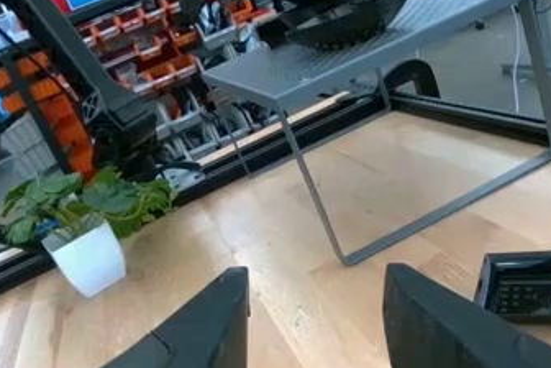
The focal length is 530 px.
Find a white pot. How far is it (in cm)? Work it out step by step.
Pixel: (91, 263)
Opposite edges: (61, 272), (116, 238)
Apparent size = √((116 − 61)² + (272 − 238)²) = 65 px
Physical size ≈ 6.5 cm
Depth = focal length × physical size ÷ apparent size = 530 × 6.5 ÷ 65 = 53.0 cm
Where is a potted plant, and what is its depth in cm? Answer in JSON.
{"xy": [66, 214], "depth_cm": 55.6}
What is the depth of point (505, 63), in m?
3.261
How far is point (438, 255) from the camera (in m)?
0.410
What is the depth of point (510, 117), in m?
0.539
